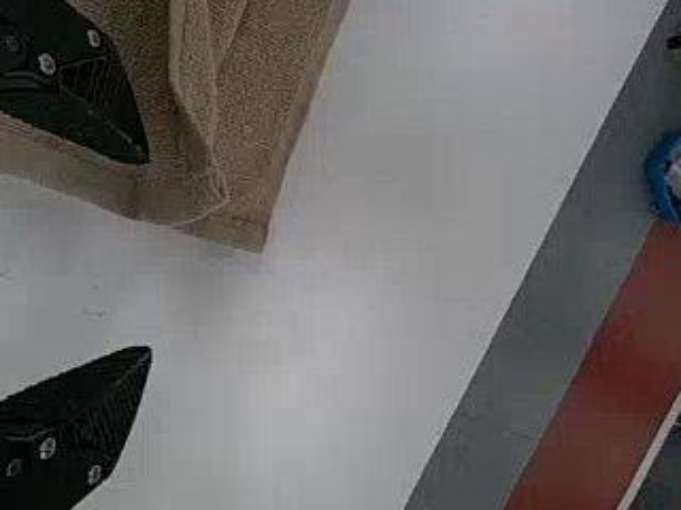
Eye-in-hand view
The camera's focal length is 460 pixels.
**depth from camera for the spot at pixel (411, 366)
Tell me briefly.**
Looks like 0.33 m.

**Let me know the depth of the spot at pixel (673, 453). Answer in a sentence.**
It's roughly 2.44 m from the lens.

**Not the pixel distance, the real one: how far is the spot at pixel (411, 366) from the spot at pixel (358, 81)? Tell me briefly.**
Approximately 0.19 m.

